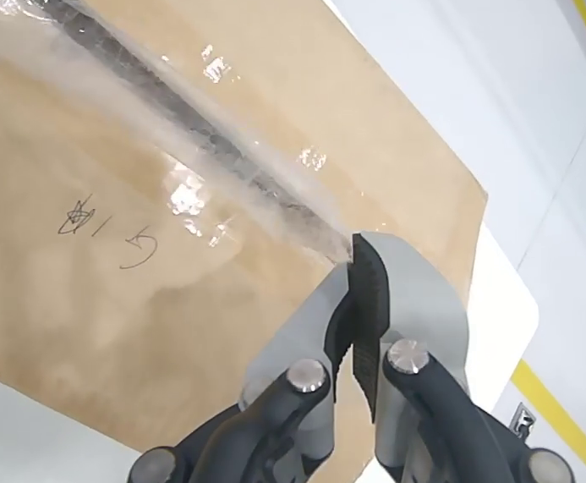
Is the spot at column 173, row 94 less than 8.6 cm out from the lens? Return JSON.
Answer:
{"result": false}
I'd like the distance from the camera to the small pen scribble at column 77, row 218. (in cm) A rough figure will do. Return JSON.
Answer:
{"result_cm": 18}
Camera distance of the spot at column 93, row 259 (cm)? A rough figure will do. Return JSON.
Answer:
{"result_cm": 18}
